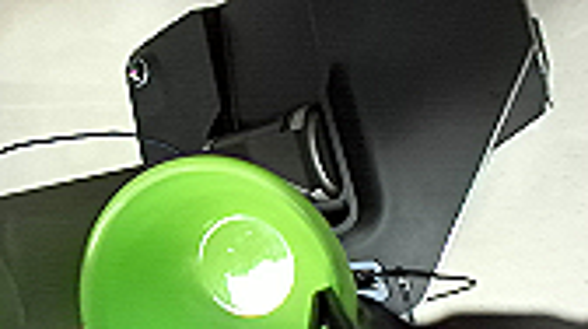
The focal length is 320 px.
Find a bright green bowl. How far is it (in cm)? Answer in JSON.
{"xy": [215, 253], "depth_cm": 18.1}
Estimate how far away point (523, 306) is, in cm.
62.8
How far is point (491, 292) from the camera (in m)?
0.65
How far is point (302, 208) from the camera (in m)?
0.14
